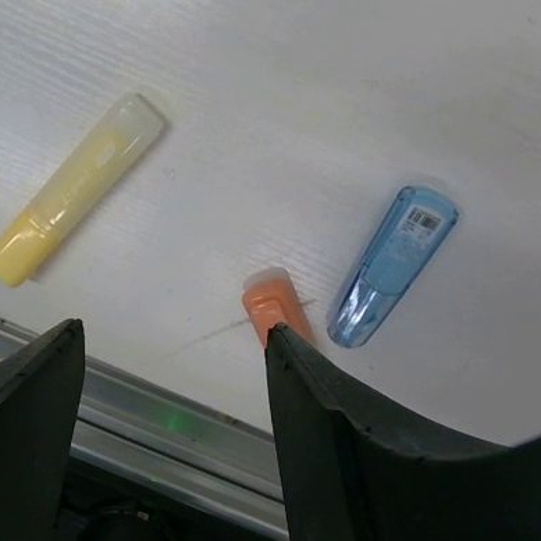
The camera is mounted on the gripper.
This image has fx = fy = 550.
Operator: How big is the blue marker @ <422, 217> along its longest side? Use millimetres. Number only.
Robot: 85
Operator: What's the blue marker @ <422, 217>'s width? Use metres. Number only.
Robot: 0.026
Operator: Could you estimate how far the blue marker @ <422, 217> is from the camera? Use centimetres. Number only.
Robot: 23.4
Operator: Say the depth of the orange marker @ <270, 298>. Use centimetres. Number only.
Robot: 26.1
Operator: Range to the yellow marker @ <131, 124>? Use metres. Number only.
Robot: 0.246
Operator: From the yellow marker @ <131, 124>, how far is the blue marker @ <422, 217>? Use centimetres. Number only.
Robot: 13.4
